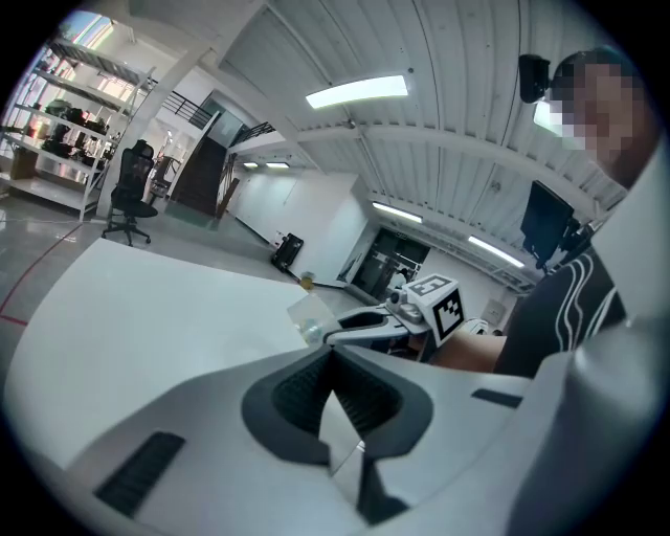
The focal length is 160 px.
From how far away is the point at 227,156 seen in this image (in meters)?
2.564

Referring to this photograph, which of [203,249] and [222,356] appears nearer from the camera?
[222,356]

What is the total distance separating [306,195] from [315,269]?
108.6 centimetres

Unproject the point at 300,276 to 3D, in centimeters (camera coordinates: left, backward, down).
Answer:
(38.8, -201.2, 12.8)

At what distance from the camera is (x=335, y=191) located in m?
1.922

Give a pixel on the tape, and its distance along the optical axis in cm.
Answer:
[307,281], 195.7 cm

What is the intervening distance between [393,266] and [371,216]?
0.866 meters

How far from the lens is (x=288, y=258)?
208.5 cm

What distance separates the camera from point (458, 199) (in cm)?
117.0

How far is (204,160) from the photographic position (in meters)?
2.112

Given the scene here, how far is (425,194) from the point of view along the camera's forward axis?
56.04 inches

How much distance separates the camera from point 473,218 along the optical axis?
124.1 cm

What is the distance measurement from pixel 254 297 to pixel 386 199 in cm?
209.6

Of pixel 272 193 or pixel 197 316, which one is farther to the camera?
pixel 272 193

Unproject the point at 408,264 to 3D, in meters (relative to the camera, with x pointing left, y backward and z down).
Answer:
(-1.197, -2.275, -0.042)

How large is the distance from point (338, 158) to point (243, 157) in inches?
92.92

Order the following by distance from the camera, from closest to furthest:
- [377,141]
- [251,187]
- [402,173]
[377,141] < [402,173] < [251,187]

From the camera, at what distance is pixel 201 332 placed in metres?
0.169
